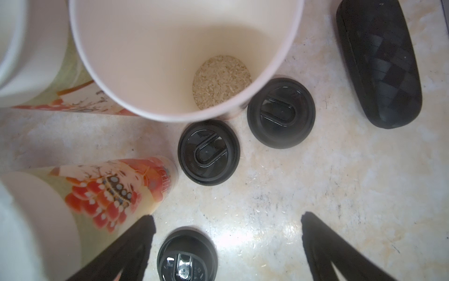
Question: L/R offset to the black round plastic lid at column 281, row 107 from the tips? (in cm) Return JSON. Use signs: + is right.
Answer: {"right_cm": 7.0}

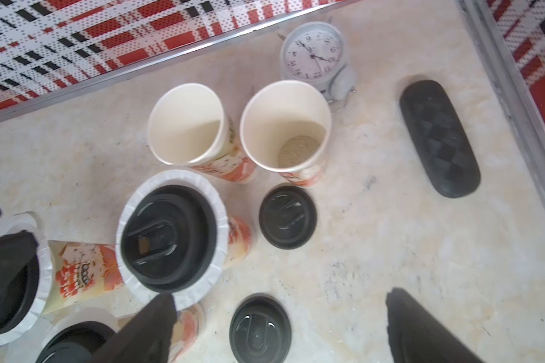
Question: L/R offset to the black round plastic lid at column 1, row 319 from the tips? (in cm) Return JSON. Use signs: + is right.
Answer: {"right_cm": -27.5}

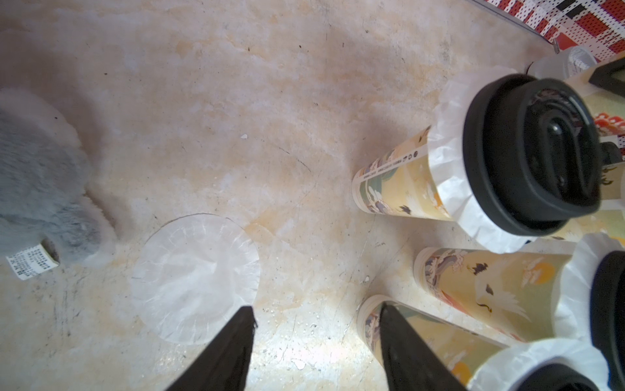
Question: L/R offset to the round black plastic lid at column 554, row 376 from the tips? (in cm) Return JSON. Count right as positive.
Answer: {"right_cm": 12.2}

